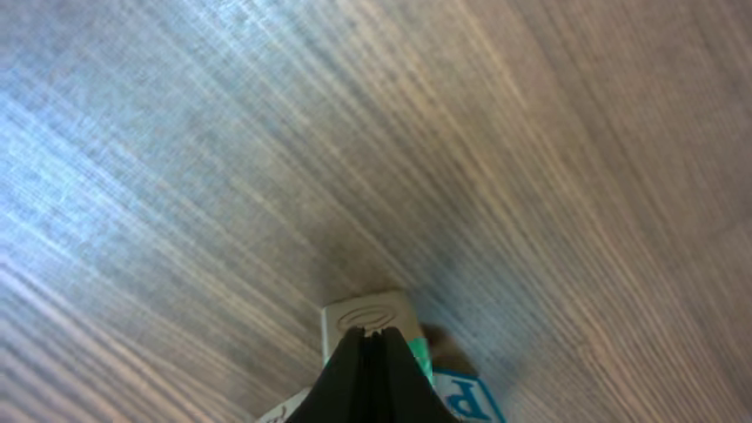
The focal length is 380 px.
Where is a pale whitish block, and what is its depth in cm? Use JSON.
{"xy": [374, 311], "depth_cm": 12.8}
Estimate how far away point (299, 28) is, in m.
0.11
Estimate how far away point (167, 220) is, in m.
0.12
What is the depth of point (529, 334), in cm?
15.4
